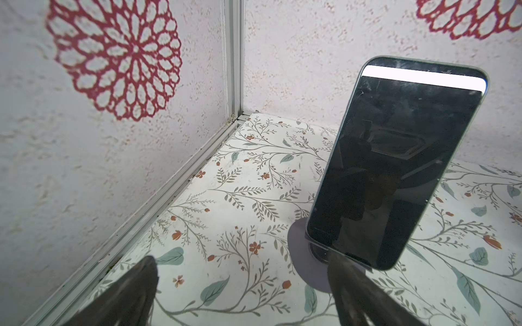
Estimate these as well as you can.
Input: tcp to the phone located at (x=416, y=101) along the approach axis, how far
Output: 6.5 centimetres
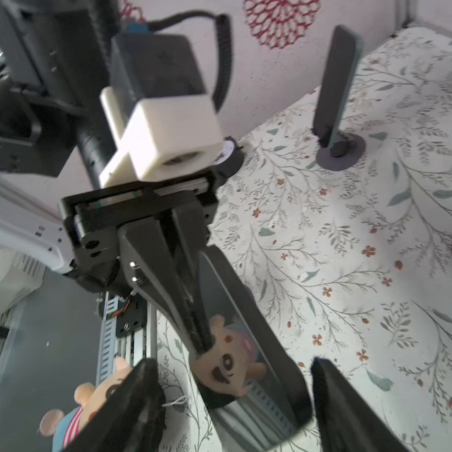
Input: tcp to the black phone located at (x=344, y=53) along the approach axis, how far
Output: 33.8 centimetres
